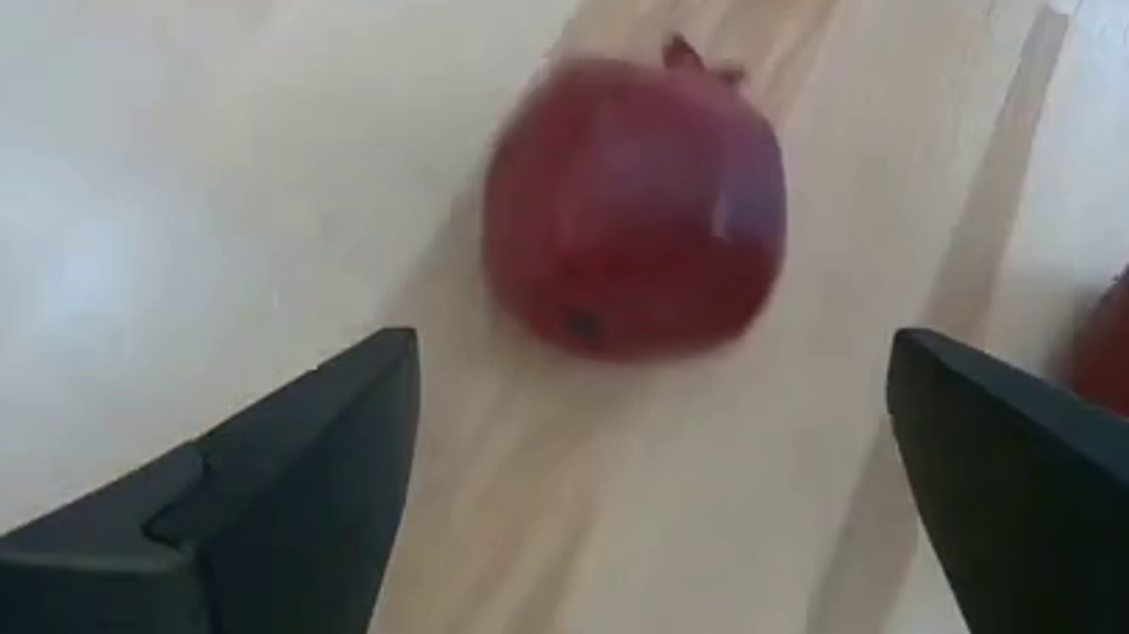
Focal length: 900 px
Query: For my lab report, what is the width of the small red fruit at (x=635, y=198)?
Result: around 4.3 cm
